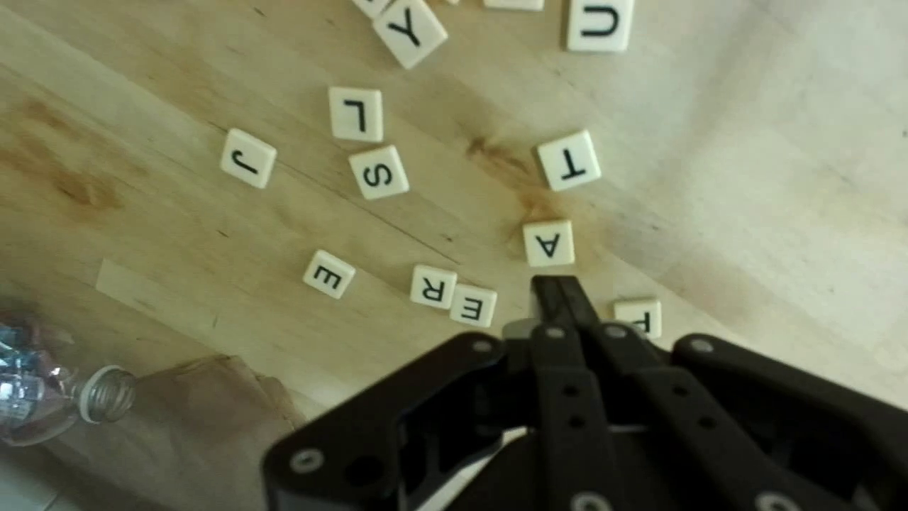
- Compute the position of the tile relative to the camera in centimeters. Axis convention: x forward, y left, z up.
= (20.8, -3.7, 0.6)
